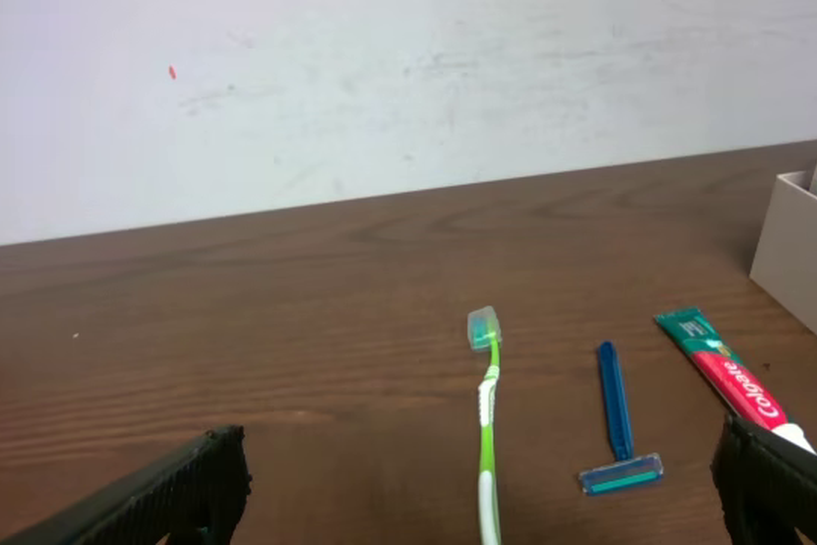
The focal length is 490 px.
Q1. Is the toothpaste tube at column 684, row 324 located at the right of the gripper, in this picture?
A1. Yes

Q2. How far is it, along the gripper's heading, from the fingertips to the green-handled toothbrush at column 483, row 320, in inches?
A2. That'd be 9.8 inches.

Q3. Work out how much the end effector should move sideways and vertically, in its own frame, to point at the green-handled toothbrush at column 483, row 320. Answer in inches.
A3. Move the gripper 0.4 inches right and 4.9 inches down.

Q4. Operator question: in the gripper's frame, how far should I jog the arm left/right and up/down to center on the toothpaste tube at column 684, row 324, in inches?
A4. Aligning the claw with the toothpaste tube at column 684, row 324 in the gripper's frame takes 6.0 inches right and 4.5 inches down.

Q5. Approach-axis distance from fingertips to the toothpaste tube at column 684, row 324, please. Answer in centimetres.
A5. About 22.9 centimetres along the axis.

